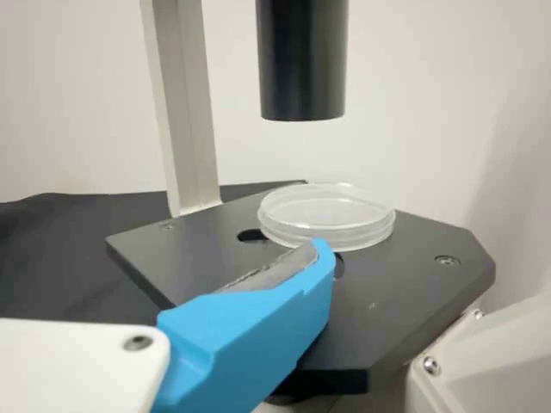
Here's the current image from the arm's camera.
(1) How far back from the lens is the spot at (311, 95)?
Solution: Looks like 0.182 metres.
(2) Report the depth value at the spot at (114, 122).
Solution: The camera is 0.904 metres from the spot at (114, 122).
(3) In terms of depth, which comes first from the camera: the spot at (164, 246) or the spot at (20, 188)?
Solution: The spot at (164, 246) is closest.
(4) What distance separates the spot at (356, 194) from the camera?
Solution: Around 0.249 metres.
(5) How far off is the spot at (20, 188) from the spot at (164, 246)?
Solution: Approximately 0.931 metres.
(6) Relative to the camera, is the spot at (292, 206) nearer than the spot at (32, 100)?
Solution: Yes
